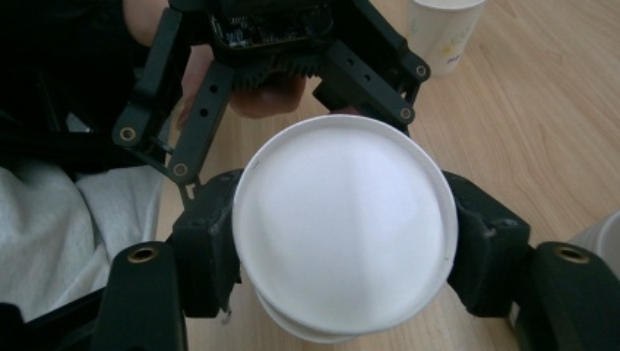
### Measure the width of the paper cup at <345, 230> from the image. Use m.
about 0.053 m

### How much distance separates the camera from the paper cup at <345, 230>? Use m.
about 0.079 m

